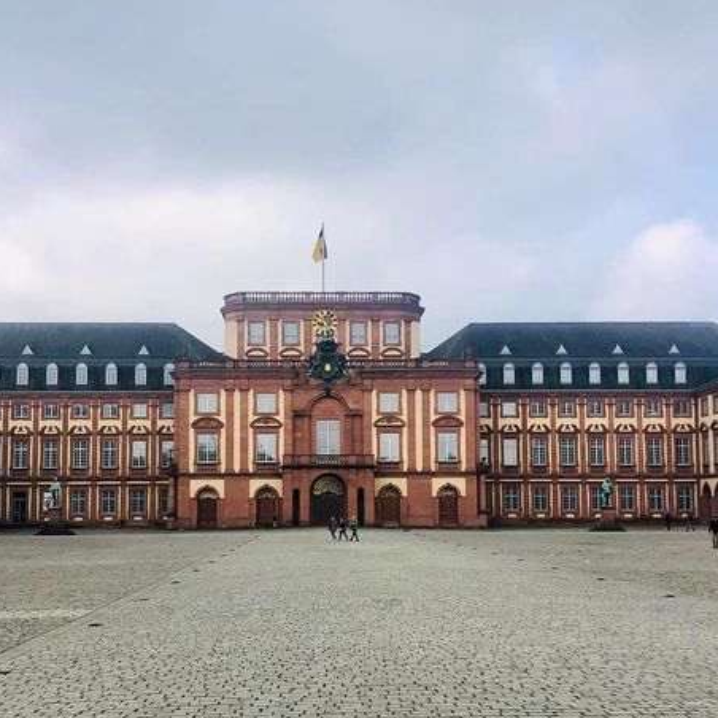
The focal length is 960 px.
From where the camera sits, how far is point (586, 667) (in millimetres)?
10814

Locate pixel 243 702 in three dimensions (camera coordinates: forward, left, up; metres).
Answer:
(9.08, 1.11, -3.32)

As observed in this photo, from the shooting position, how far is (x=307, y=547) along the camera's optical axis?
40779 millimetres

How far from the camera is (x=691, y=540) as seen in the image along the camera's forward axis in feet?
155

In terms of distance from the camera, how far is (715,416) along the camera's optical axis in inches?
3109

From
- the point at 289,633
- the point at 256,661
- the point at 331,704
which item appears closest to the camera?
the point at 331,704

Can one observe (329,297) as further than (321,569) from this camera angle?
Yes

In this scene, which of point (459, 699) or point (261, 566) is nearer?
point (459, 699)

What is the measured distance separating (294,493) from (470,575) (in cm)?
4864

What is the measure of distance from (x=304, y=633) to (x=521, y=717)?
588 cm

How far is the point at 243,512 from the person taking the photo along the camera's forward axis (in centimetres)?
7227

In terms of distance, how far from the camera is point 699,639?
13.0m

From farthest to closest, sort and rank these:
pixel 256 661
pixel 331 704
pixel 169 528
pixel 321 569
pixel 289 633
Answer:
pixel 169 528 → pixel 321 569 → pixel 289 633 → pixel 256 661 → pixel 331 704

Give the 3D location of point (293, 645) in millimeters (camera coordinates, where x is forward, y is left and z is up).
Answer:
(12585, 879, -3820)

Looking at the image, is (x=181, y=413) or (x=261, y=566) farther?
(x=181, y=413)

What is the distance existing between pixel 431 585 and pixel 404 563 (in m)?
8.22

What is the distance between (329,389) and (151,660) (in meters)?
62.0

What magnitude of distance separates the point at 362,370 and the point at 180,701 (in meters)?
65.1

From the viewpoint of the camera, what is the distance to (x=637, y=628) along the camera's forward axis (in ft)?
46.4

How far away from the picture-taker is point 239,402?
73.7 meters

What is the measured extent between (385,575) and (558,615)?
9.30 meters

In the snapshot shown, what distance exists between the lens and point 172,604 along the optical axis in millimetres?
18147

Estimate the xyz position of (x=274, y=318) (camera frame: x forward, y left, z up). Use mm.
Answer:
(77718, 6859, 3223)
